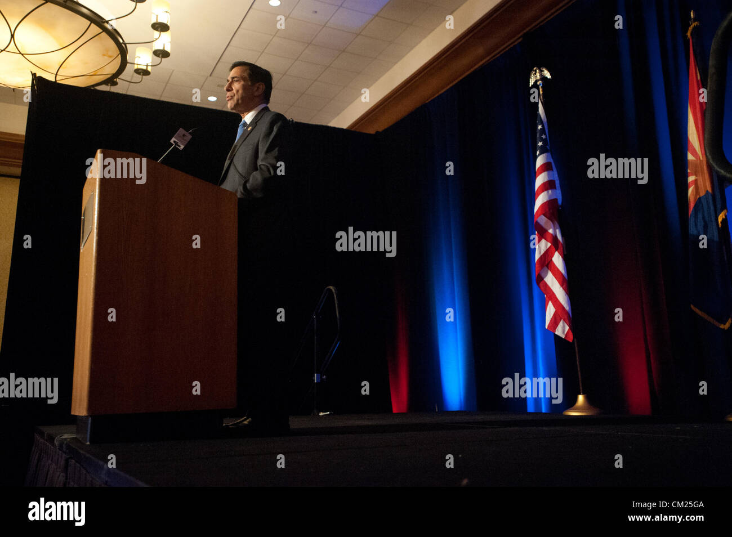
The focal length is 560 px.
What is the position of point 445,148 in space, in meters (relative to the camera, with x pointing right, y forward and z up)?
(0.73, 5.09, 1.09)

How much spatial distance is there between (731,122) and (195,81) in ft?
15.7

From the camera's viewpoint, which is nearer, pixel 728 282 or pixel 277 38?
pixel 728 282

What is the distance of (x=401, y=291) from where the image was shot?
225 inches

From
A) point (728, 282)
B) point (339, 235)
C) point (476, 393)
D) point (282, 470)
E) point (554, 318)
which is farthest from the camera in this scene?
point (339, 235)

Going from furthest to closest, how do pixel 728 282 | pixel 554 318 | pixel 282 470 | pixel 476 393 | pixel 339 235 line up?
pixel 339 235, pixel 476 393, pixel 554 318, pixel 728 282, pixel 282 470

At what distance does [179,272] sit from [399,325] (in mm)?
4301

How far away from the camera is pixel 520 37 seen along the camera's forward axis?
14.2 ft

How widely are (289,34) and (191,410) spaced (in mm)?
4244

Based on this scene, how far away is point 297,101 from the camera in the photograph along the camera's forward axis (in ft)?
20.4

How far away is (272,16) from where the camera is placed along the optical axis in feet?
15.6

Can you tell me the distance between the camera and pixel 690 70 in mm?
2918

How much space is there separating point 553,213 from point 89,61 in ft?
10.1

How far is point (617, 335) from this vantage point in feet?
11.2

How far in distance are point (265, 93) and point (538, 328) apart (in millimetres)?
2782

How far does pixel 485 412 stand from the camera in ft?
13.1

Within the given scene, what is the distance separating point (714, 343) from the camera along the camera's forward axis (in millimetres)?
2814

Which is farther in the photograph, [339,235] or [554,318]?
[339,235]

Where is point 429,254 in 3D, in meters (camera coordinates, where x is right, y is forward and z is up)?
(0.60, 5.22, 0.13)

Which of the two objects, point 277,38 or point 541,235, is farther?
point 277,38

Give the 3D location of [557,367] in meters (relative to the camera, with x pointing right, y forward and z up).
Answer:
(1.28, 3.73, -0.66)

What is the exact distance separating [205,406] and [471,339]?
3.30 m

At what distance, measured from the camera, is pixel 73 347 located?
453 cm
